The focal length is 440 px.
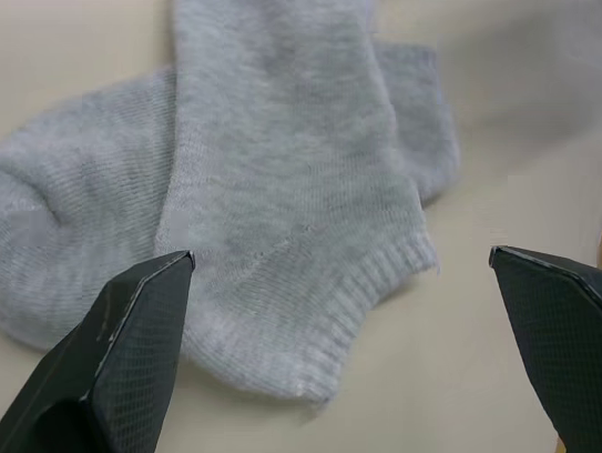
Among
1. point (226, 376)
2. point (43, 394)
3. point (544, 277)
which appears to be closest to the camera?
point (43, 394)

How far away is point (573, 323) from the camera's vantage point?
0.072m

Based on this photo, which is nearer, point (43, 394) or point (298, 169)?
point (43, 394)

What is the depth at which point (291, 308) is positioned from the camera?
5.11 inches

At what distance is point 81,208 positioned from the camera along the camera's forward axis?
12.0 centimetres

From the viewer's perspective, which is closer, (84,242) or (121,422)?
(121,422)

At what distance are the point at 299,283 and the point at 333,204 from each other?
1.19 inches

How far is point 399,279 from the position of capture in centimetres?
14.4

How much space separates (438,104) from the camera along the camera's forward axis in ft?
0.589

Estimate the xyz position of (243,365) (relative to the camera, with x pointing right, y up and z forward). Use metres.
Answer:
(-0.016, -0.038, 0.118)

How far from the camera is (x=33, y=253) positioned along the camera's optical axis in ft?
0.368

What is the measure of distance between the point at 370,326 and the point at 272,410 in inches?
1.54

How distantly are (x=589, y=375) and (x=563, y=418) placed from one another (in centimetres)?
1.1

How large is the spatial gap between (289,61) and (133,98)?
58 millimetres

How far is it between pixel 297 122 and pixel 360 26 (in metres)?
0.051

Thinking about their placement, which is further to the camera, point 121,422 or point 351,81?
point 351,81

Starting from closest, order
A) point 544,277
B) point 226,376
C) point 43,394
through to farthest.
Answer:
point 43,394 < point 544,277 < point 226,376

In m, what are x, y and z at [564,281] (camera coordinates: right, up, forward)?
(0.045, -0.009, 0.074)

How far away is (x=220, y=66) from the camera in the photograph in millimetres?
152

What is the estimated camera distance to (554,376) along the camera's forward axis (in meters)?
0.077

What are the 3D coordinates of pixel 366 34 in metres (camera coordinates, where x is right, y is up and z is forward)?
(0.026, 0.076, 0.172)

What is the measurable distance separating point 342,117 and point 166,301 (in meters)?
0.102

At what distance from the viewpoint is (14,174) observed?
11.6 cm
